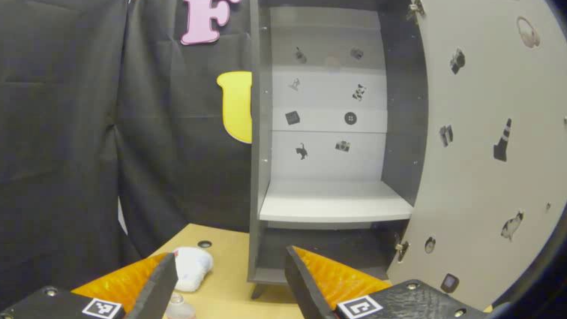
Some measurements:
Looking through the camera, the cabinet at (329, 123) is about 29.0 inches away.
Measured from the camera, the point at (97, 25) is 29.5 inches away.
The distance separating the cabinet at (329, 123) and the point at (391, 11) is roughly 17.6 inches.
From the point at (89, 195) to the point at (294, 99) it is 39.6 inches.
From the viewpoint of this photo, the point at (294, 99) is 28.6 inches away.
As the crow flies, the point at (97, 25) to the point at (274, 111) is 41.7 inches.
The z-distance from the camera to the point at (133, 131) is 37.9 inches.
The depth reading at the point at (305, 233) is 30.6 inches.
